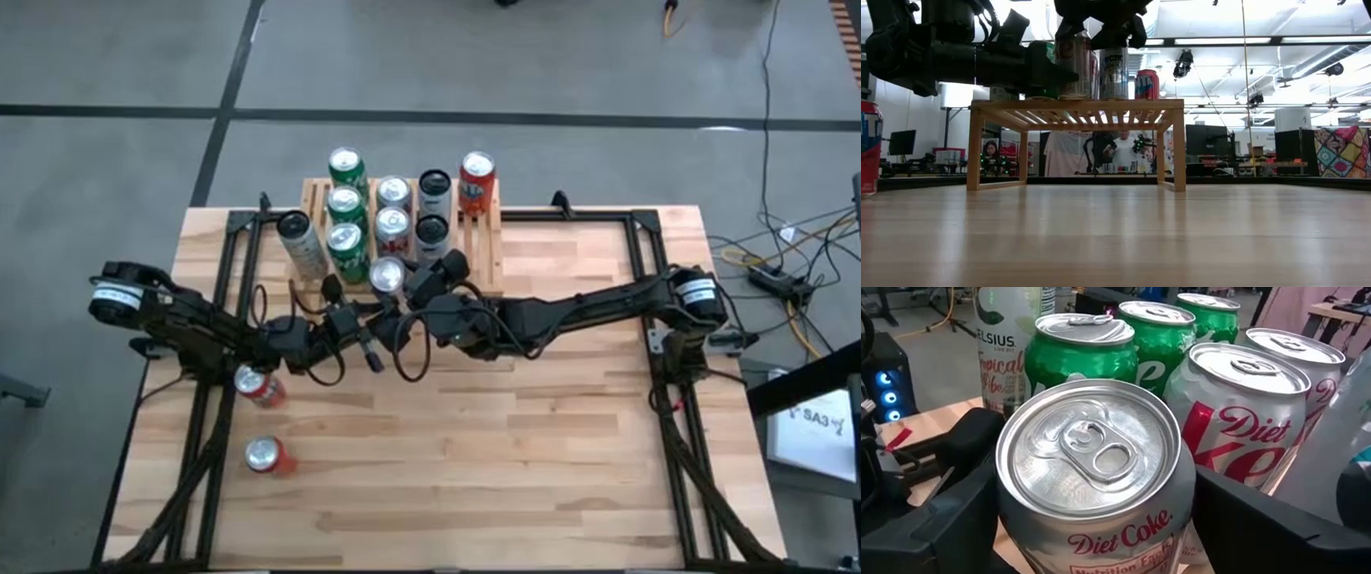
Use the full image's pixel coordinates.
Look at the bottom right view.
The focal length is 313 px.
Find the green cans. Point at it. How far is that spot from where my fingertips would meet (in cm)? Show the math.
Where the fingertips would meet: pixel (1103, 481), depth ≈ 10.9 cm
Green cans: pixel (1080, 345), depth ≈ 15.4 cm
Ahead = object depth − fingertip depth = 15.4 − 10.9 = 4.5 cm
Right of the fingertips ≈ -0.7 cm
Down from the fingertips ≈ -5.9 cm
Straight-line distance = √(ahead² + right² + down²) = √(4.5² + (-0.7)² + (-5.9)²) = 7.5 cm
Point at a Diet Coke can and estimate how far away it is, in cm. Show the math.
Position in the image: (1092, 465)
Opposite edges: (999, 490), (1193, 490)
Apparent span = 1193 − 999 = 194 px
True span ≈ 5.6 cm
Distance = focal length × true span ÷ apparent span = 313 × 5.6 ÷ 194 = 9.0 cm
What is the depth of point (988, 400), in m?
0.24
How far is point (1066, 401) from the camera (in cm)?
10.6
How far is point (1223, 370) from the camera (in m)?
0.14
